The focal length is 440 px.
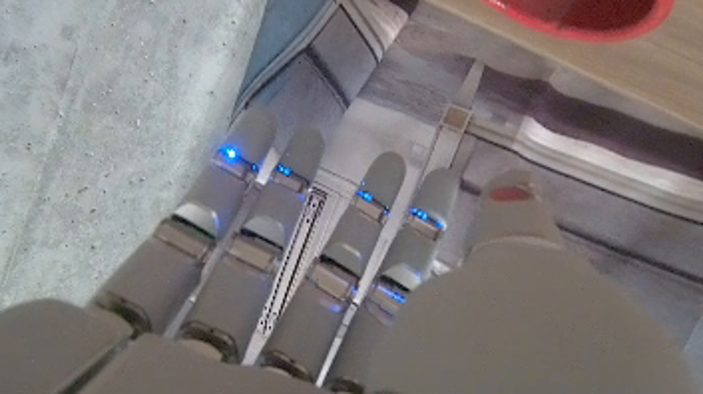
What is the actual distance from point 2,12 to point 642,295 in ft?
1.913

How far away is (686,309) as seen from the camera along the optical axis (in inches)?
15.81

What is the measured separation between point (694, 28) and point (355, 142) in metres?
0.316

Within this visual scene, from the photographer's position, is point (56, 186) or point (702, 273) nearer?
point (702, 273)

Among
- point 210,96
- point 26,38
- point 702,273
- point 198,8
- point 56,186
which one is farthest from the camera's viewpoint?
point 210,96

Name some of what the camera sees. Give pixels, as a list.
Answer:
- card (287, 267)

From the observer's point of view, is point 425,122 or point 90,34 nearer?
point 90,34

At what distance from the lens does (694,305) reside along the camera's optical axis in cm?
40.0

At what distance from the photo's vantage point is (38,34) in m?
0.378

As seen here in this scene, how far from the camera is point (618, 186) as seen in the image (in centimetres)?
44.8

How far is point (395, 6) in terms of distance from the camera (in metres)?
0.518

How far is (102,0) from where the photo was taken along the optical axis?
1.364 ft

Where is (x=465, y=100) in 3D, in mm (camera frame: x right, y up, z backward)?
(122, 92, -497)

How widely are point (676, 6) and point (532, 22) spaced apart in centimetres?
14.1

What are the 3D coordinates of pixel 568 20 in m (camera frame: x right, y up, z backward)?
(0.090, 0.065, -0.196)

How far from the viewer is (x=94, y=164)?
1.569 feet

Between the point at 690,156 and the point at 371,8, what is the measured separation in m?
0.346

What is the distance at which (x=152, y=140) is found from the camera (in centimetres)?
54.2
